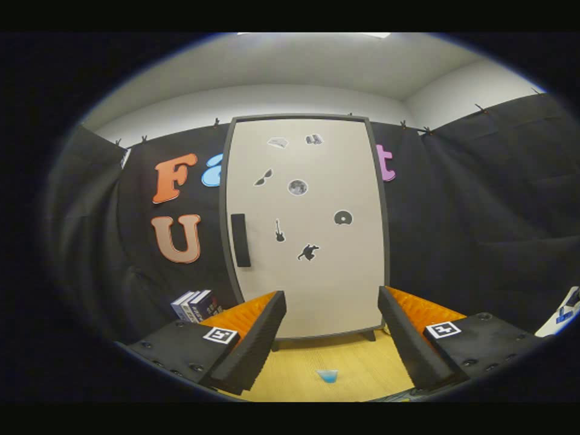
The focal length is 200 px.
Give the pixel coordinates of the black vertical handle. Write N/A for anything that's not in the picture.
(241, 240)
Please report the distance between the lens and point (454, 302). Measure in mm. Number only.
807
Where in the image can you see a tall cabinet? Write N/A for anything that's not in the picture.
(306, 230)
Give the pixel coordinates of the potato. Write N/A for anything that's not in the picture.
N/A
